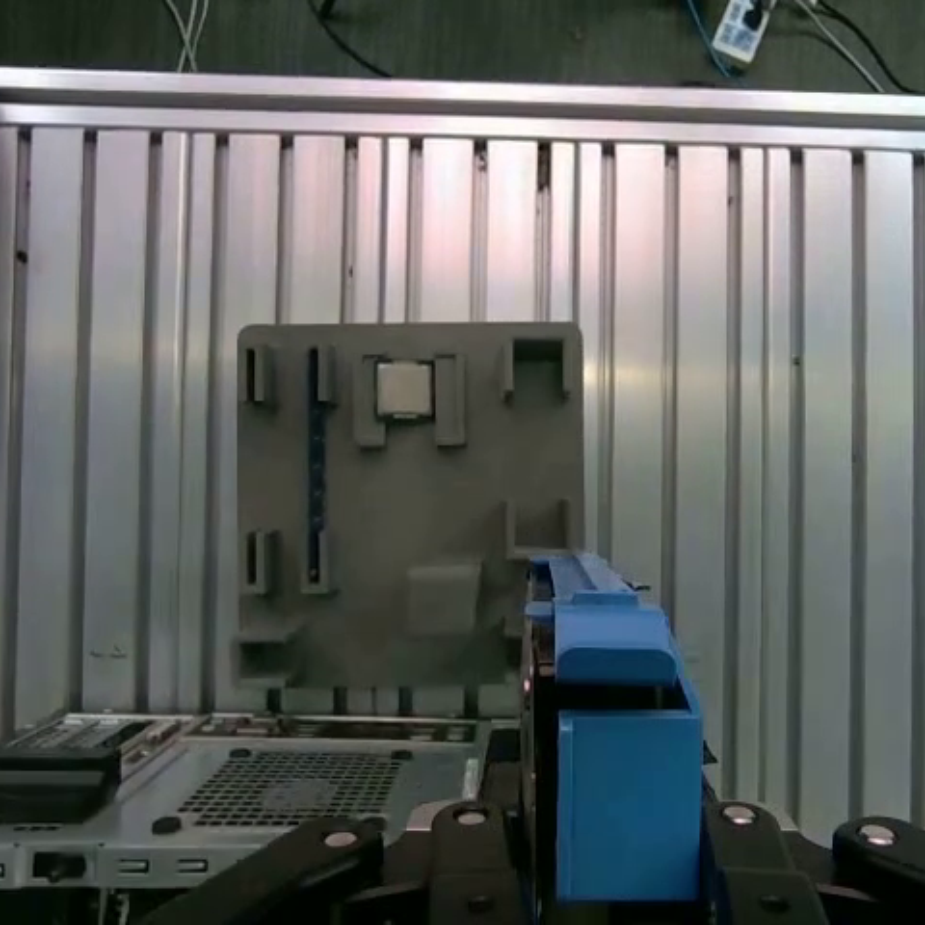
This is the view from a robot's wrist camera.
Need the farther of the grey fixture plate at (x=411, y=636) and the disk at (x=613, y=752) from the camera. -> The grey fixture plate lies farther out.
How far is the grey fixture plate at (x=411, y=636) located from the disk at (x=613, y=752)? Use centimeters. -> approx 36.7 centimeters
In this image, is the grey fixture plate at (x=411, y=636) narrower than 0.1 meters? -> no
